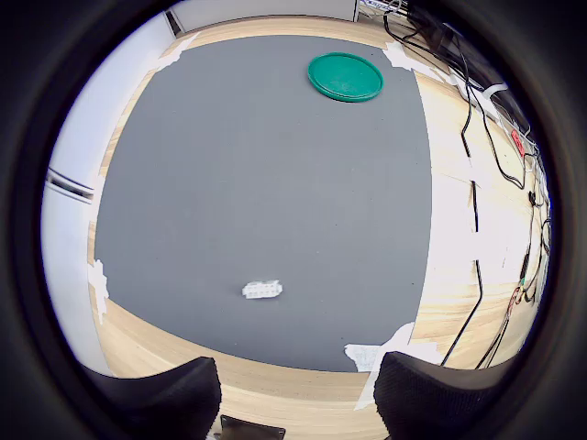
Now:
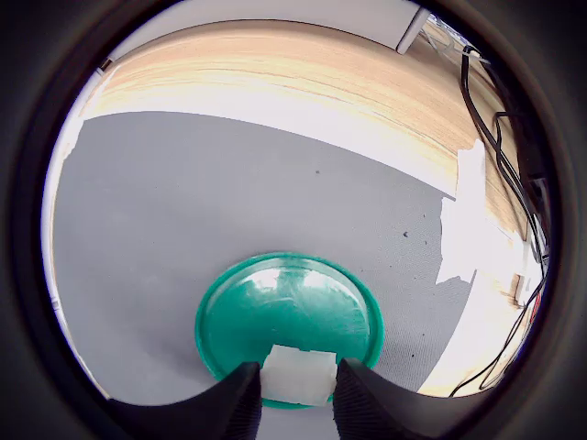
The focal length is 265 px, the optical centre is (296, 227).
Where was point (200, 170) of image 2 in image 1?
[298, 44]
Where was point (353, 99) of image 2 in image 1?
[342, 32]
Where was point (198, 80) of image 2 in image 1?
[282, 29]
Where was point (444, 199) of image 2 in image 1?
[383, 50]
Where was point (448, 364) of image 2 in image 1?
[431, 103]
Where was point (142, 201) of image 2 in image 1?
[271, 52]
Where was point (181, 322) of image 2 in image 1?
[297, 76]
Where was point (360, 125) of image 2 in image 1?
[346, 37]
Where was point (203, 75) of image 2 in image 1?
[284, 28]
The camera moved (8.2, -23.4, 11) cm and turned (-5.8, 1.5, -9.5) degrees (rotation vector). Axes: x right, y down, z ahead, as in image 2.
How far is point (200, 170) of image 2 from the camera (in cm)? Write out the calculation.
In image 1: (298, 44)
Lens distortion: too large to triangulate
Depth: about 11.1 cm
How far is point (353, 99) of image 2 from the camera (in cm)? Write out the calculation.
In image 1: (342, 32)
Lens distortion: too large to triangulate
Depth: about 11.1 cm
